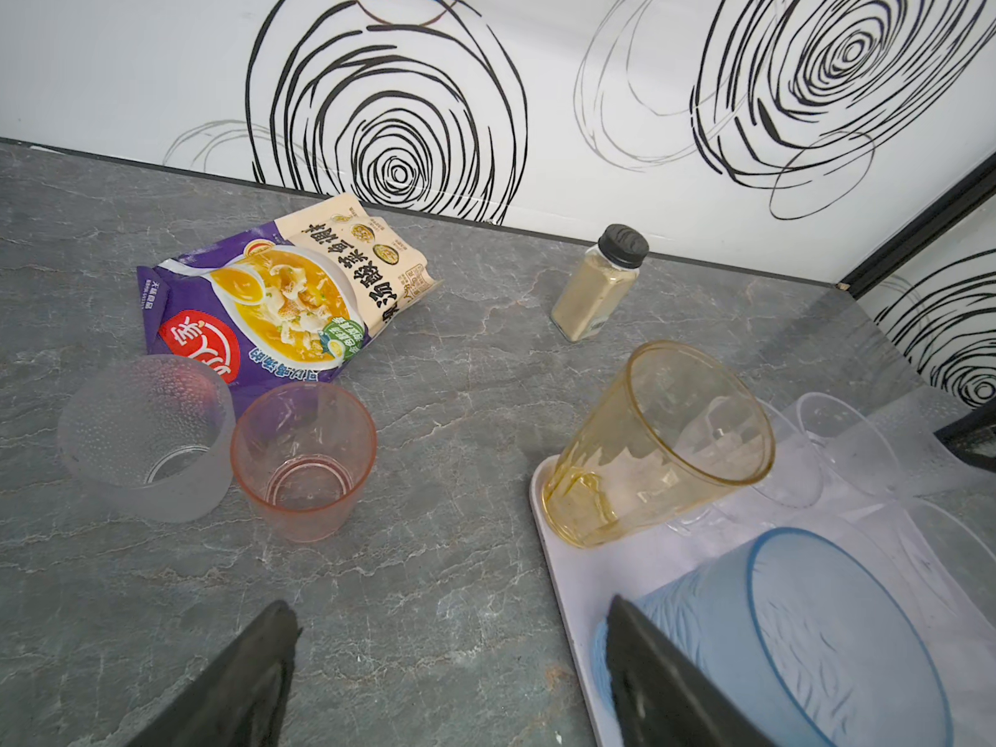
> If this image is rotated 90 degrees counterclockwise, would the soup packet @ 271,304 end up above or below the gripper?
below
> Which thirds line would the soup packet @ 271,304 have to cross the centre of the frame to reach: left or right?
right
